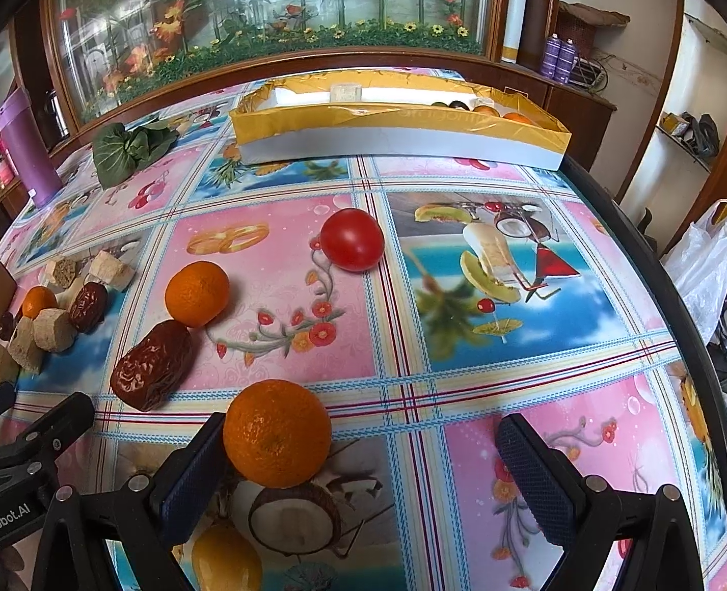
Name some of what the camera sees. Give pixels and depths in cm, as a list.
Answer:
- yellow-lined box (403, 126): 21.3 cm
- tomato (353, 238): 14.3 cm
- wrinkled red date (153, 364): 10.4 cm
- fruit-printed tablecloth (525, 330): 13.6 cm
- mandarin (276, 433): 8.2 cm

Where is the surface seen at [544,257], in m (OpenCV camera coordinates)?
(0.111, -0.026, 0.168)

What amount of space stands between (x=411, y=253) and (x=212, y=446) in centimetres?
13.3

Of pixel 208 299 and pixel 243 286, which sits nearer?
pixel 208 299

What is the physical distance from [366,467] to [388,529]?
0.98 inches

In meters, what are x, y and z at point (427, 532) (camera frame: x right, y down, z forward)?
(0.022, 0.081, 0.084)

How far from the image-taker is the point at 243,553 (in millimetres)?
77

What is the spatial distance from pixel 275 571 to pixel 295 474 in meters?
0.04

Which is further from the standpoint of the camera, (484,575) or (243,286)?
(243,286)

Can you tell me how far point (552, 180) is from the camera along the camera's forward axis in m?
0.23

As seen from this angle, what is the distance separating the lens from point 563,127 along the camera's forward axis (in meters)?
0.22

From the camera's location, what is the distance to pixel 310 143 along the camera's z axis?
0.22 metres

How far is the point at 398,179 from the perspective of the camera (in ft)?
0.70

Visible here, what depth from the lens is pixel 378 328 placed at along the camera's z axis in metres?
0.14

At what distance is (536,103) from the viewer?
3.154ft

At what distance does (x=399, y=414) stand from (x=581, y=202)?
0.24 meters

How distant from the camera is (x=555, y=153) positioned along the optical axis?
228mm

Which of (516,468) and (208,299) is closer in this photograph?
(516,468)
